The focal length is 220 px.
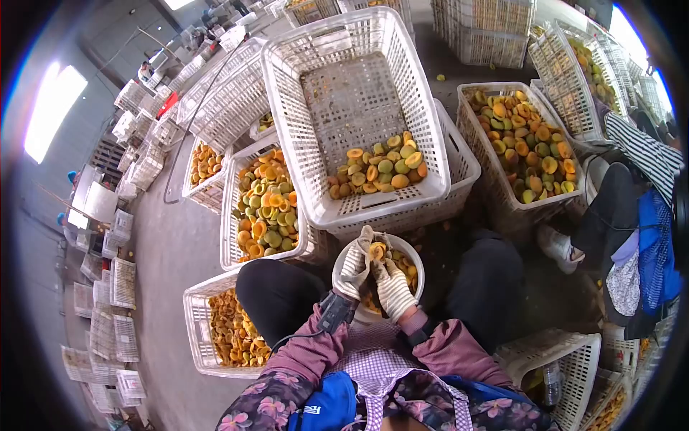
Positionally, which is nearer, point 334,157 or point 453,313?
point 453,313

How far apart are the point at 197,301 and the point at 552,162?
1.425m

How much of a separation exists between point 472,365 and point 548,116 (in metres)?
0.838

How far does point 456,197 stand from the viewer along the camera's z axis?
0.648 m

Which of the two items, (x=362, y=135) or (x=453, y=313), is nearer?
(x=453, y=313)

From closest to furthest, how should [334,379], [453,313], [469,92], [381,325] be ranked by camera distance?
[334,379] → [453,313] → [381,325] → [469,92]

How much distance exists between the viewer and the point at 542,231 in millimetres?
593

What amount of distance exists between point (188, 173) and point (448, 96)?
1516 millimetres

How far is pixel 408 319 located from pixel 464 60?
1.489 m

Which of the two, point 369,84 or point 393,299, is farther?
point 369,84

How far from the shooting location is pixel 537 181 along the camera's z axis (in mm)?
467

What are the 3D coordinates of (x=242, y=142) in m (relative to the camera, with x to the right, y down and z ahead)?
(-0.581, -0.410, 0.996)

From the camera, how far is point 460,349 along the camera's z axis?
29.5 centimetres

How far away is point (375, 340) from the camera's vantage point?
39.4 cm

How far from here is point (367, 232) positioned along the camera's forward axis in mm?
420

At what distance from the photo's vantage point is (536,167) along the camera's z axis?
0.502m

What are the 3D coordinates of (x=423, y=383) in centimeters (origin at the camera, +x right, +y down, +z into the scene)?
(9.9, 23.0, 23.8)

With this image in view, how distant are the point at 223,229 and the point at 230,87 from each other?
0.575m

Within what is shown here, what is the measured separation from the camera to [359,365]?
34.2 cm

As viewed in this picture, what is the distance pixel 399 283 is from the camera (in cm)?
38.0

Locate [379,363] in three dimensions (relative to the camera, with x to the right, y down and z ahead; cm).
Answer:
(4.7, 26.0, 33.8)

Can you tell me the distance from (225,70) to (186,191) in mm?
667

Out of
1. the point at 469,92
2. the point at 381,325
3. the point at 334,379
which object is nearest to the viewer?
the point at 334,379
